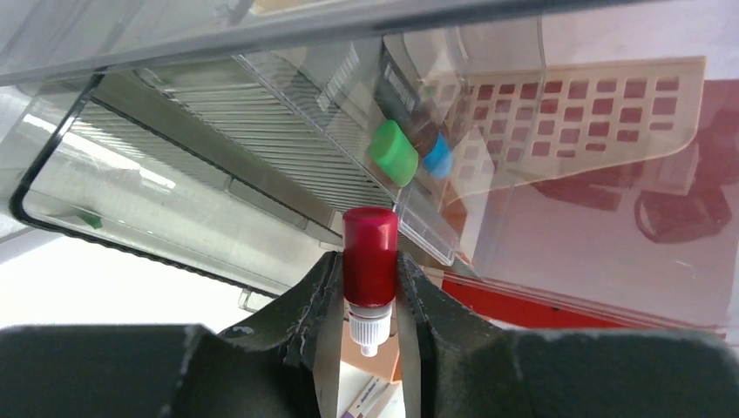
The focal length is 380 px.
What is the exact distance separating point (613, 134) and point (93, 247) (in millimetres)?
368

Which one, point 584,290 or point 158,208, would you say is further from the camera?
point 584,290

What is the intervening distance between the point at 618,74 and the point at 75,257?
40.3 cm

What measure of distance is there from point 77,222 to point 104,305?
0.164ft

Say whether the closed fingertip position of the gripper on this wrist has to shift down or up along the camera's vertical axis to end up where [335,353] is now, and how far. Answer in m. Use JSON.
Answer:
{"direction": "down", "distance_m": 0.022}

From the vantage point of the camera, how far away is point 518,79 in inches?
13.69

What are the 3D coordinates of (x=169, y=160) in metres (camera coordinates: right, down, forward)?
(-0.128, -0.033, 0.235)

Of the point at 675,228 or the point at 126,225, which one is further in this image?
the point at 675,228

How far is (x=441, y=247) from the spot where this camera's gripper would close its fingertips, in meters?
0.055

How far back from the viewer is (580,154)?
30.9 centimetres

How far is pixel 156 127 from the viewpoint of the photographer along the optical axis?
22.5 centimetres

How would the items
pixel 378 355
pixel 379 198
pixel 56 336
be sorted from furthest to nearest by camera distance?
1. pixel 378 355
2. pixel 379 198
3. pixel 56 336

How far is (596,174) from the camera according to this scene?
0.983ft

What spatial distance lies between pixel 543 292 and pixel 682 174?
13.4 centimetres

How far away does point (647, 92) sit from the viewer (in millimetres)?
298

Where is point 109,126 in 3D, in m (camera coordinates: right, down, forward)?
(-0.145, -0.047, 0.205)

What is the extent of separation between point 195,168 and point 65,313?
108mm

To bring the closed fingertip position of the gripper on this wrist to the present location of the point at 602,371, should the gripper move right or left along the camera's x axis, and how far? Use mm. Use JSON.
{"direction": "right", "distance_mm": 21}

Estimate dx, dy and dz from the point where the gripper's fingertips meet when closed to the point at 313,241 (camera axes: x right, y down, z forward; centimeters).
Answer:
(-5.6, 0.8, 20.9)

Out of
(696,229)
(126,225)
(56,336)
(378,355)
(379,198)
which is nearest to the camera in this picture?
(56,336)

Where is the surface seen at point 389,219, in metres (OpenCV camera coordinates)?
(0.005, 0.002, 0.127)

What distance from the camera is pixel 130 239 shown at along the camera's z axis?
0.220 m

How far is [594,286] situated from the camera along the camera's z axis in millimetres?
266

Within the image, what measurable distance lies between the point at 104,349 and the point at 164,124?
231mm

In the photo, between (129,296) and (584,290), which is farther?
(584,290)

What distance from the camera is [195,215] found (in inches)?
10.02

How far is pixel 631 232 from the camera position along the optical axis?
27.4cm
